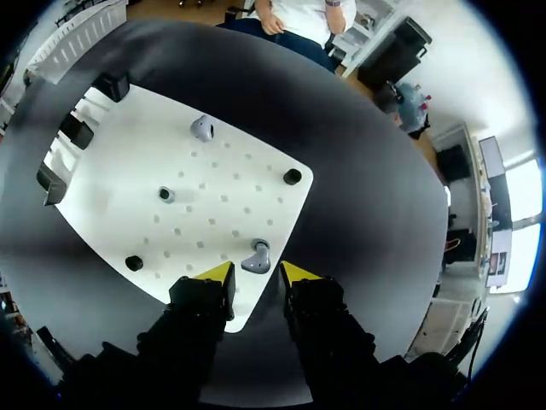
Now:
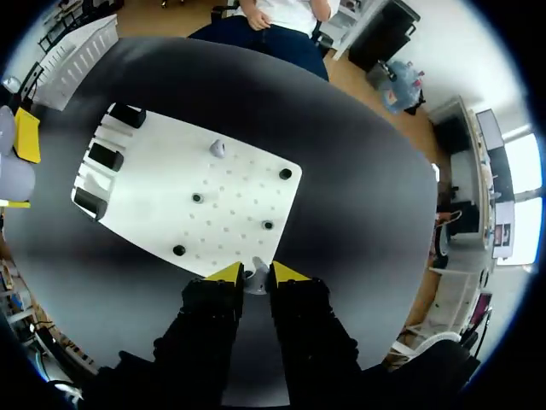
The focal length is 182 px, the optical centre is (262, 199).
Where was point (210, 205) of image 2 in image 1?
[183, 207]
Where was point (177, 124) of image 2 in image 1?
[162, 100]
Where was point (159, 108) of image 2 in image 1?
[149, 85]
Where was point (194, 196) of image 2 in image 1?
[162, 192]
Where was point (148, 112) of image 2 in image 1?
[132, 85]
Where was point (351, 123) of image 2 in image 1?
[368, 130]
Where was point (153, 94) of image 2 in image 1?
[146, 70]
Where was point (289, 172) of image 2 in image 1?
[298, 174]
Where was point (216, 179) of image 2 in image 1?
[196, 173]
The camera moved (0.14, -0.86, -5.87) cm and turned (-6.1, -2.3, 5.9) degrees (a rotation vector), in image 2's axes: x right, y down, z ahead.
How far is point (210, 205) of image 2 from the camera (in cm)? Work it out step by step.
In image 1: (183, 207)
Lens distortion: too large to triangulate
Depth ≈ 19.0 cm
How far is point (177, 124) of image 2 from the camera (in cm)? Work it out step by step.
In image 1: (162, 100)
Lens distortion: too large to triangulate
Depth ≈ 19.1 cm
